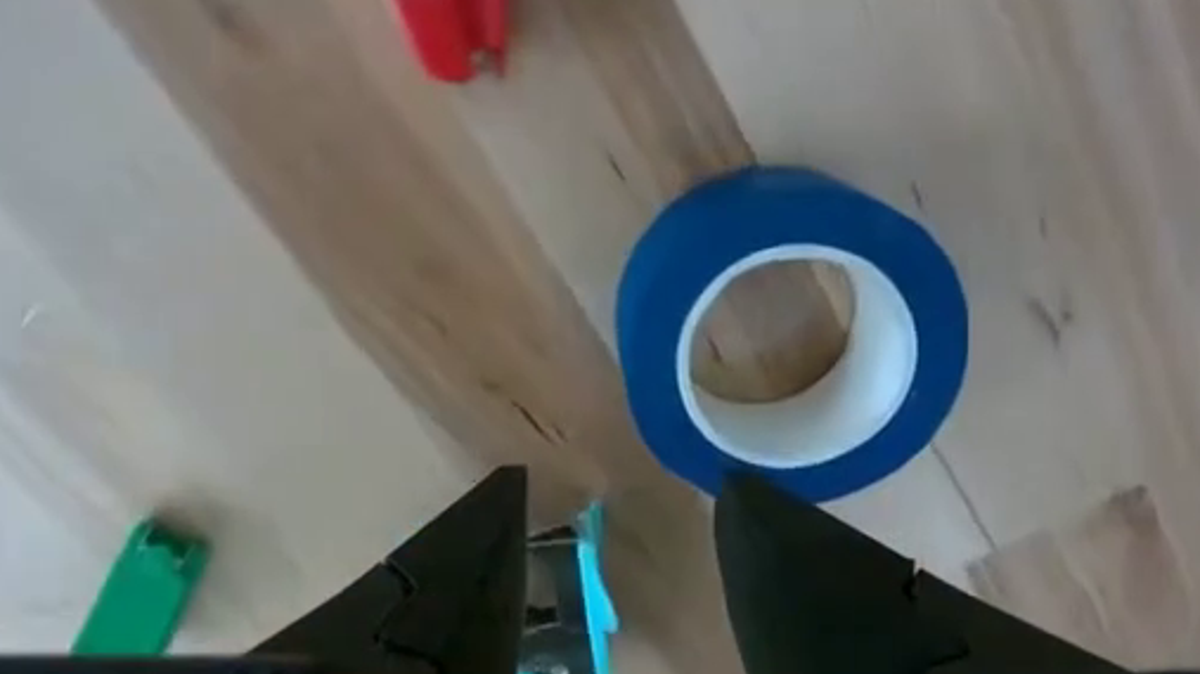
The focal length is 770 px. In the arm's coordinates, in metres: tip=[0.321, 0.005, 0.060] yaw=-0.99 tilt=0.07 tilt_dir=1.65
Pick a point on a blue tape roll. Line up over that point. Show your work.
Blue tape roll: pixel (827, 438)
Going straight down, the gripper lands at: (623, 426)
Error right in the image ≈ 0.039 m
Error up in the image ≈ -0.004 m
Image right, in the arm's axes = (cos(yaw), sin(yaw)) = (cos(-0.99), sin(-0.99)) = (0.549, -0.836)
Image up, in the arm's axes = (-sin(yaw), cos(yaw)) = (0.836, 0.549)
Move = error right * image right + error up * image up = 0.039 * (0.549, -0.836) + (-0.004) * (0.836, 0.549) = (0.018, -0.035) m
Target = tip + move = (0.321, 0.005) + (0.018, -0.035) = (0.339, -0.030) m
Length of the move = sqrt(0.018^2 + (-0.035)^2) = 0.039 m
Already lined up (within 0.02 m)? 0.039 >= 0.02, so no
